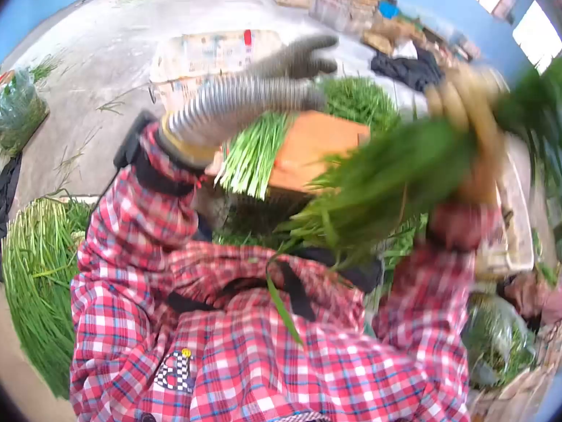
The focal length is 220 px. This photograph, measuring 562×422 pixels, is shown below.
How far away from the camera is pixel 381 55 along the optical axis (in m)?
1.711

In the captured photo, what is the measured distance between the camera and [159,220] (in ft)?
0.656

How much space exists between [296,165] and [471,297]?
1.071 metres

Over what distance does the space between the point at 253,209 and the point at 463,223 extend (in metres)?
0.773

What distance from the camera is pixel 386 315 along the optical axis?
267 millimetres

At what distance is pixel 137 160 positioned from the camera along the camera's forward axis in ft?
0.602

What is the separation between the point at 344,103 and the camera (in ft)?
3.614

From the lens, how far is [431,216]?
0.208m

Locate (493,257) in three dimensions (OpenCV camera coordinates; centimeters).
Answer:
(88.9, 21.5, 59.6)

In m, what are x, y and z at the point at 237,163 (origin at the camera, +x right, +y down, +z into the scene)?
(-0.126, -0.136, 0.632)

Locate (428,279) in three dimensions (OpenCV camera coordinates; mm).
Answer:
(176, 85, 217)

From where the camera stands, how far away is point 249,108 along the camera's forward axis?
0.481 ft

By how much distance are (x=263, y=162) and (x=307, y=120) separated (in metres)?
0.249

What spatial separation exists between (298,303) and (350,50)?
2277mm

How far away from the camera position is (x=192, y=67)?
100.3 centimetres

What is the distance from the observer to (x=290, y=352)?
0.623ft
